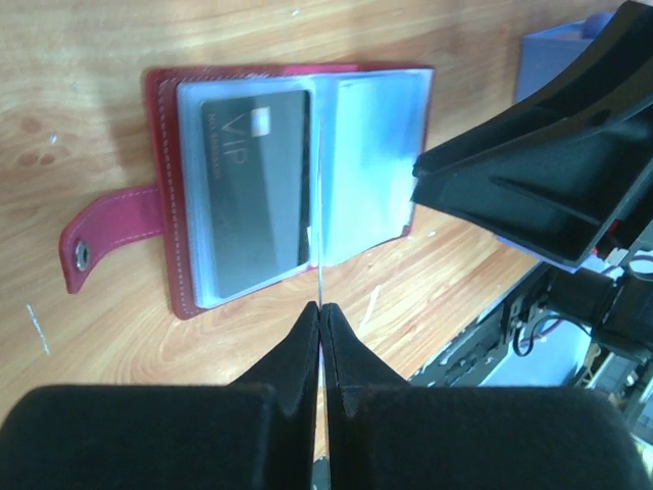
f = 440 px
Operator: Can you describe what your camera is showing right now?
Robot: I see an open card holder with clear plastic sleeves and a card inside, lying on a wooden surface, with black gripper parts in front and some equipment on the right.
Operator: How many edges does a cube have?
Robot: Twelve edges.
Operator: Checking: how far is the holder seen at [162, 185] from my camera right now?
Robot: roughly 165 mm
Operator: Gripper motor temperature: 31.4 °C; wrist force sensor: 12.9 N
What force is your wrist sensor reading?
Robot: My wrist force sensor reads 12.9 N.
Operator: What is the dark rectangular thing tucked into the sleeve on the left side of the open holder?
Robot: It's a card with VIP printed on it.
Operator: Please determine how far apart the holder seen at [162, 185] and pixel [455, 311] are.
Robot: roughly 303 mm
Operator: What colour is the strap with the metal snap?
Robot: The strap is a pinkish red.
